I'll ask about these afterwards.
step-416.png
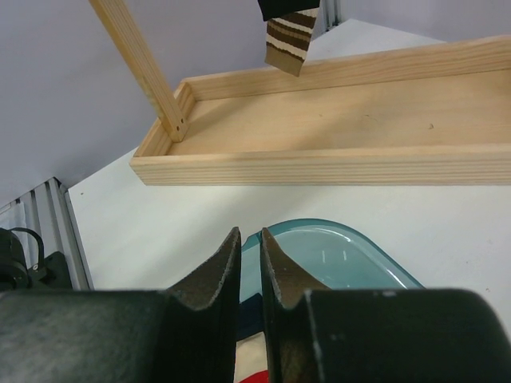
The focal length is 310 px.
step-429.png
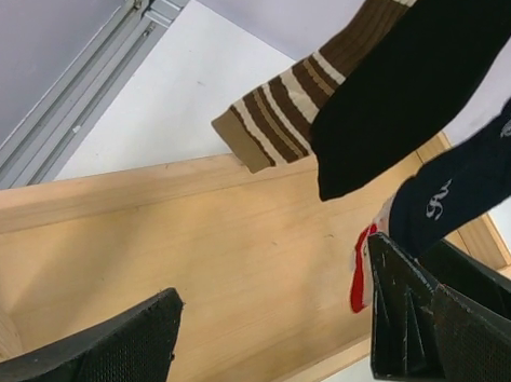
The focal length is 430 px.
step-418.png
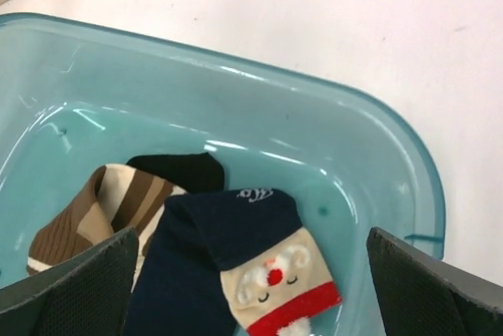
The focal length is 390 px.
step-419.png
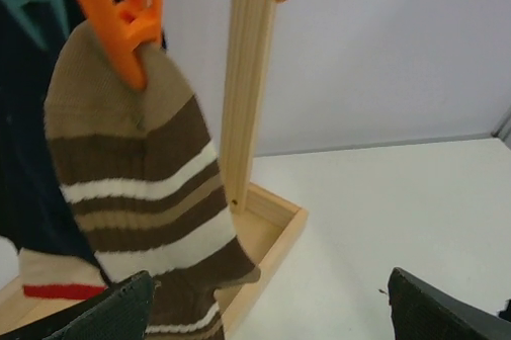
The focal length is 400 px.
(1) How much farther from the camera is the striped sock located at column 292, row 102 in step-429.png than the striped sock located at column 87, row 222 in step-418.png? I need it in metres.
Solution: 0.074
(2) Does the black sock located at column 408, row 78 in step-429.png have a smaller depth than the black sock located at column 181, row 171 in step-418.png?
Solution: Yes
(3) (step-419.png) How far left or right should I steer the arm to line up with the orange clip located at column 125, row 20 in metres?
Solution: 0.053 to the left
